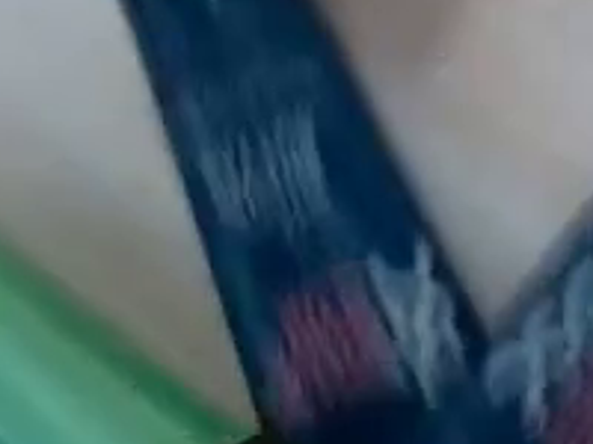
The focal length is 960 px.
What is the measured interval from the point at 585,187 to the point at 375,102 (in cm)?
3.9

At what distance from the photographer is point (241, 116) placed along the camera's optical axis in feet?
0.489

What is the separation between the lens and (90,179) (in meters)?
0.182

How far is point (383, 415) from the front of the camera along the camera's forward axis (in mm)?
146

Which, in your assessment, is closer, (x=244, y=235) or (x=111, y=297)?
(x=244, y=235)

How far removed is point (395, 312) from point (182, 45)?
5.1 centimetres

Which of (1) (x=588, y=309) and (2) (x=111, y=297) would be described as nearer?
(1) (x=588, y=309)

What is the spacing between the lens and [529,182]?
157mm

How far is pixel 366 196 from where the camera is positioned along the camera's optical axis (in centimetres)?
14.8

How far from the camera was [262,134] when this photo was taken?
149 mm

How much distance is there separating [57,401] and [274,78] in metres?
0.058

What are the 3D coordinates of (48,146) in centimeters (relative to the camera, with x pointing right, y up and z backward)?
(-4.3, 1.3, -18.5)

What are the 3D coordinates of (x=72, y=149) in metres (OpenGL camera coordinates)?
(-0.039, 0.012, -0.183)

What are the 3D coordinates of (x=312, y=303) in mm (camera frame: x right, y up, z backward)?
(3, -13, -151)

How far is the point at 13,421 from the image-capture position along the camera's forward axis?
0.152 metres

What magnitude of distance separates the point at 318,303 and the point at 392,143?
1.27 inches

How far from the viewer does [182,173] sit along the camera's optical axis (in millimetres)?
154

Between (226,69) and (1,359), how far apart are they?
56 millimetres

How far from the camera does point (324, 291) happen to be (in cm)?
15.1
